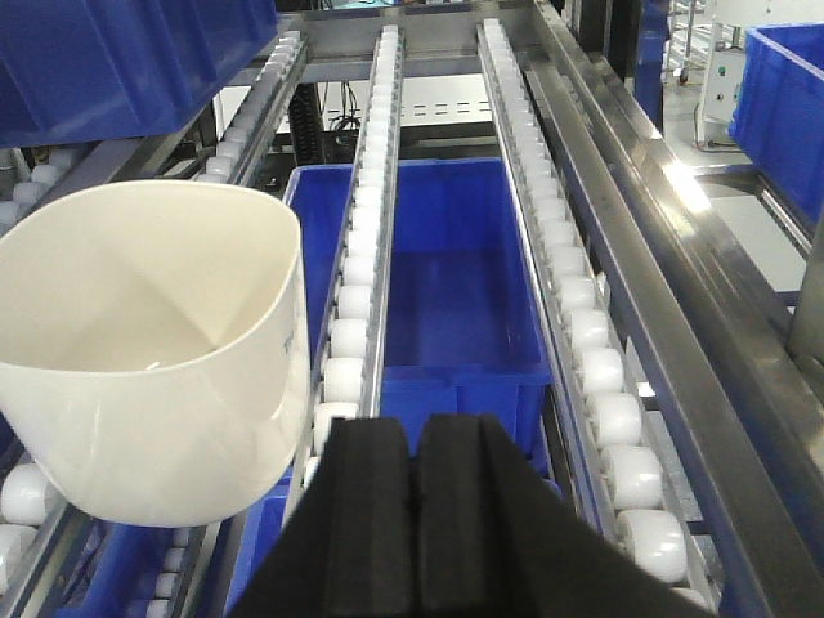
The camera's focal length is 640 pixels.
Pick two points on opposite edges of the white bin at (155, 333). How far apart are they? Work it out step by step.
Real span ≈ 16.7 cm
Endpoints: (155, 180), (155, 525)
Span in the image = 525 - 180 = 345 px
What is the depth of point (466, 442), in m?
0.10
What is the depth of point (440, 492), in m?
0.09
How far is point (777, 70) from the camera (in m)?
0.87
